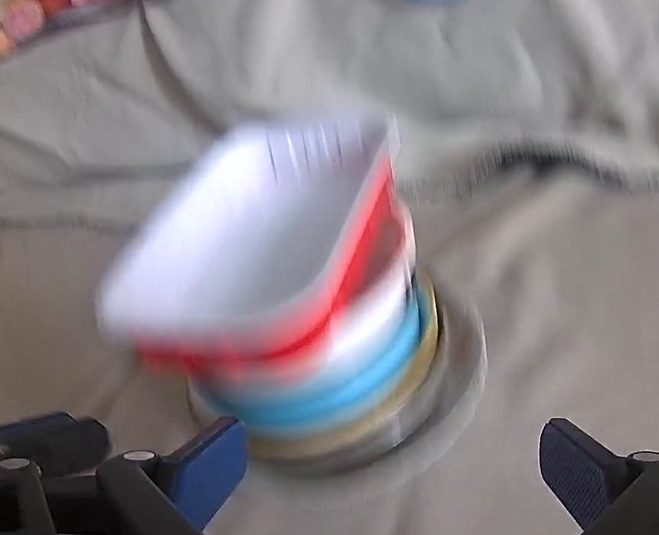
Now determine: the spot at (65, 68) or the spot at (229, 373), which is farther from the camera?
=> the spot at (65, 68)
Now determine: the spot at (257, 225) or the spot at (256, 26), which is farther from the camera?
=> the spot at (256, 26)
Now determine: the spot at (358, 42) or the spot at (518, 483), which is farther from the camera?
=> the spot at (358, 42)
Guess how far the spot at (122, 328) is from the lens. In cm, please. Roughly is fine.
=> around 23 centimetres
